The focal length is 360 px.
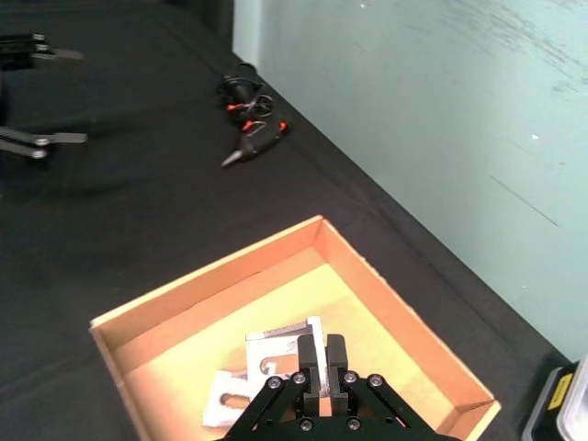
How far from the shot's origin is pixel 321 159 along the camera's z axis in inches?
17.81

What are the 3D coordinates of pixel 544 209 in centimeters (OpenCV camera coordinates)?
(38.8, -1.9, 55.5)

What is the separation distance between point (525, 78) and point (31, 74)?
2.158 ft

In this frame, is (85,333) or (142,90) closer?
(85,333)

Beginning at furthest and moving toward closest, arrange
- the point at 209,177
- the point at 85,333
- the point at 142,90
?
the point at 142,90 → the point at 209,177 → the point at 85,333

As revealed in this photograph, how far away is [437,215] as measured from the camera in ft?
2.365

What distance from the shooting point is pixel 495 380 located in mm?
308

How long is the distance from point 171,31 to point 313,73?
14.62 inches

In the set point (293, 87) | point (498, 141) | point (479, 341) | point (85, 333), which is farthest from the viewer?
point (293, 87)

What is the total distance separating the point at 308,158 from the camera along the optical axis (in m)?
0.449

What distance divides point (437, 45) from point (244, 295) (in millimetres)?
538

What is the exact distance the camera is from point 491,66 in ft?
1.779

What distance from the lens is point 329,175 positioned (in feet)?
1.430

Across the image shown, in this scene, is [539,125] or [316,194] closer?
[316,194]

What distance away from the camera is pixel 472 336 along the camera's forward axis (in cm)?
33.2

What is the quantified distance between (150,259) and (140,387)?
4.19 inches

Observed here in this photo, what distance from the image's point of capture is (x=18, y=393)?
229mm

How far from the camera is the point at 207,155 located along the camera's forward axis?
0.415 metres

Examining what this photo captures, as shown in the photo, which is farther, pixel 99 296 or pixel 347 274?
pixel 347 274

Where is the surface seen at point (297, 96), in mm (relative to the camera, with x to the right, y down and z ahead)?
(10, -324, 942)

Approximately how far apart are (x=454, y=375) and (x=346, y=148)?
653mm

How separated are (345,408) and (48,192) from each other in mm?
333

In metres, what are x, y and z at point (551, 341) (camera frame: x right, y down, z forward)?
(0.449, 0.209, 0.623)
